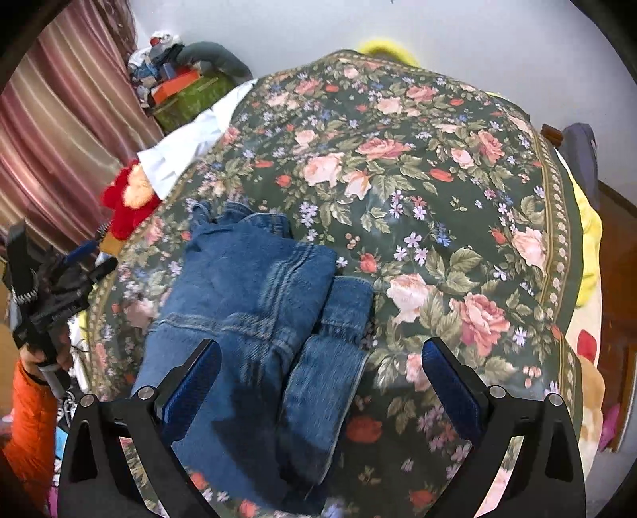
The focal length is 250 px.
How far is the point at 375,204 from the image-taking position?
0.749ft

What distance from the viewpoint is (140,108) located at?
105.6 centimetres

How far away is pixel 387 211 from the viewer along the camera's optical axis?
0.732 feet

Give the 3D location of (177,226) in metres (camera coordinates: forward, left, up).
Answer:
(0.387, 0.260, 0.077)

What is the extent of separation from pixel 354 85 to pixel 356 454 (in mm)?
612

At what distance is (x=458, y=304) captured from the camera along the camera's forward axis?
185mm

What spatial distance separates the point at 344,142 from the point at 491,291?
0.862ft

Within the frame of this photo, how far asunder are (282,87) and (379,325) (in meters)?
0.605

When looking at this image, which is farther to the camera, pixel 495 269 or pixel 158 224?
pixel 158 224

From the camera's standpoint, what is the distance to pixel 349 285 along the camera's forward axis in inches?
8.11

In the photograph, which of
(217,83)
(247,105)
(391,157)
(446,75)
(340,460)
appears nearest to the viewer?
(340,460)

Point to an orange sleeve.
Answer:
(28, 418)

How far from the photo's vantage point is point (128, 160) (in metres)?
1.219

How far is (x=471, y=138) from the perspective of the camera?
26.2 centimetres

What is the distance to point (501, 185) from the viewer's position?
240 mm

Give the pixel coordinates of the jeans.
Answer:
(254, 318)

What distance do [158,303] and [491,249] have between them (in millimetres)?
465

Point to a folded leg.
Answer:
(339, 330)

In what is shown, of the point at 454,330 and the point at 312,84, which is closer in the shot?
the point at 454,330

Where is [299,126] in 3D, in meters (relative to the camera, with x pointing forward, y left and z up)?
(0.431, 0.041, 0.284)
